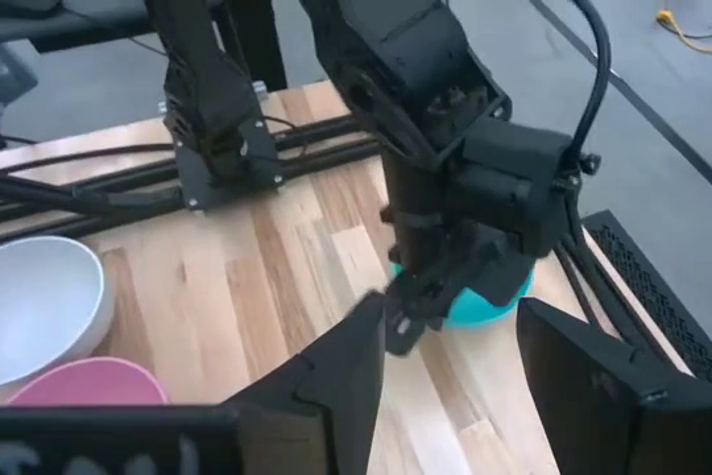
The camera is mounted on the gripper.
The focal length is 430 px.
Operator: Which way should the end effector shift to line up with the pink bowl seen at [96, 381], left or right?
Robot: Left
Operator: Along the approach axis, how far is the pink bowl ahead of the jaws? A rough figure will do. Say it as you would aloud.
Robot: Two hundred fifteen millimetres
